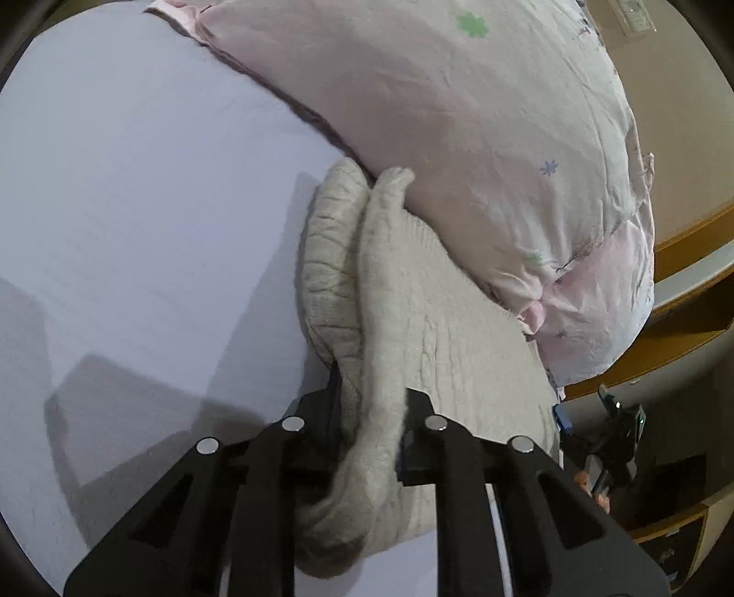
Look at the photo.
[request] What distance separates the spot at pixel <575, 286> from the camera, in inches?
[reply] around 15.1 in
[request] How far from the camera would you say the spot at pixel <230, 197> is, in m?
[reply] around 0.111 m
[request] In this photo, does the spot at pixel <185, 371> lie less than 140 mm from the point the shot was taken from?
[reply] yep
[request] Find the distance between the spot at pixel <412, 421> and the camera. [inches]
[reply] around 3.3 in
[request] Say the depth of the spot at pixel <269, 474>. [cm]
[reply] around 5.7 cm
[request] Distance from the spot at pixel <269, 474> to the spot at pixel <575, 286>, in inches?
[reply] around 19.9 in
